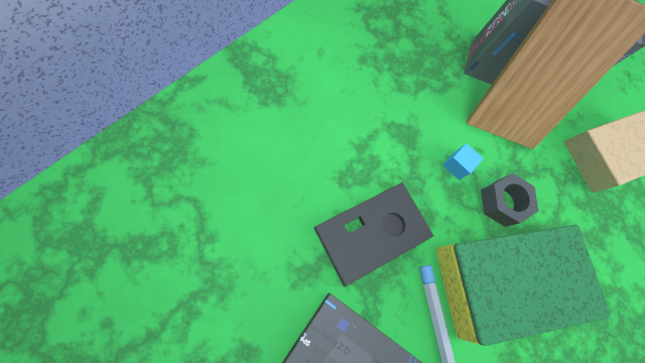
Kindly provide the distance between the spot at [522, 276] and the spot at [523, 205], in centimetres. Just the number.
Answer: 7.2
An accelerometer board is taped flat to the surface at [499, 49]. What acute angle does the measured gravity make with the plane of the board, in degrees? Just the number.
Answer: 0
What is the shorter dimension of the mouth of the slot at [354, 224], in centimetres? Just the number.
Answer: 0.8
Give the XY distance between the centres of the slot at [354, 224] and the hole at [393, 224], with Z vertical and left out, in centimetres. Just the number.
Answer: 3.3
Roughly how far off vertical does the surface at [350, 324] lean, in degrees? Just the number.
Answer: 90
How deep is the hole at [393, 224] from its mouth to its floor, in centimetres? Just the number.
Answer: 0.7
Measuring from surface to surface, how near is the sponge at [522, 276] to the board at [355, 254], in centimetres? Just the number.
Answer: 1.1
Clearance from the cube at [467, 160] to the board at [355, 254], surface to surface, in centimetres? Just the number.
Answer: 4.8
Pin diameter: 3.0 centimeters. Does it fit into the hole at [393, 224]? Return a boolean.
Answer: False
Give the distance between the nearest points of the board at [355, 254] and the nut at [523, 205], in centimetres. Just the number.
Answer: 5.8
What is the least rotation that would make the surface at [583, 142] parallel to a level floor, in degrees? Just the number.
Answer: 90
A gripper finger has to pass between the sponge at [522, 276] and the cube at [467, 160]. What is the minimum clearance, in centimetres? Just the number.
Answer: 5.6
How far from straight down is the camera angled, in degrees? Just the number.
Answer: 19
